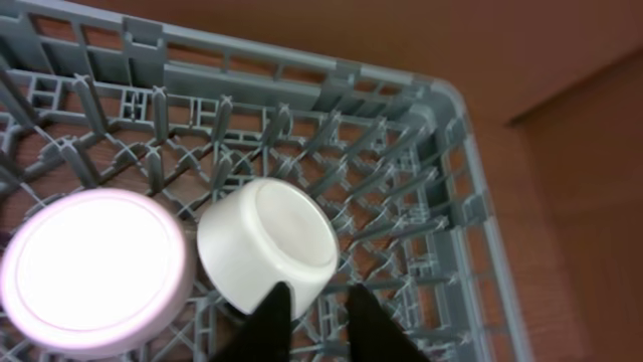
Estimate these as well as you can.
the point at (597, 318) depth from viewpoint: 46.4 centimeters.
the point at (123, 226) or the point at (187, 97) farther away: The point at (187, 97).
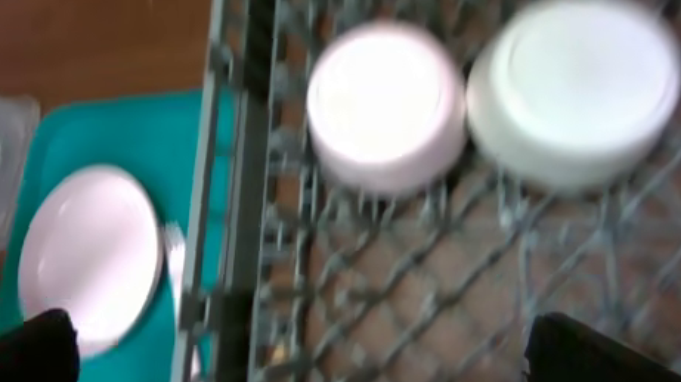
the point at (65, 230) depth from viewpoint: 49.7 centimeters.
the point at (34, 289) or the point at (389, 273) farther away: The point at (34, 289).
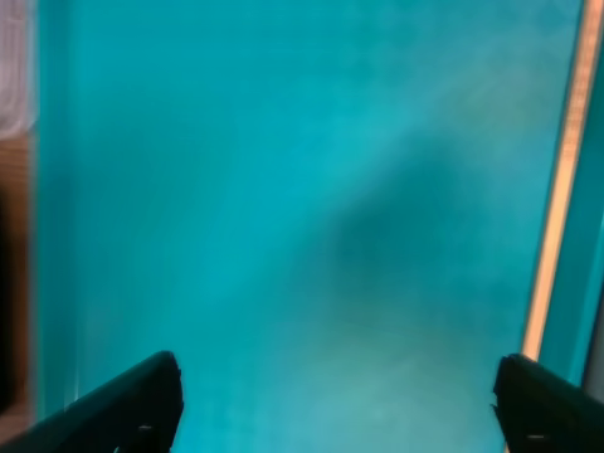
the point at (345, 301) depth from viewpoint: 21.5 centimeters.
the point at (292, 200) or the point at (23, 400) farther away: The point at (23, 400).
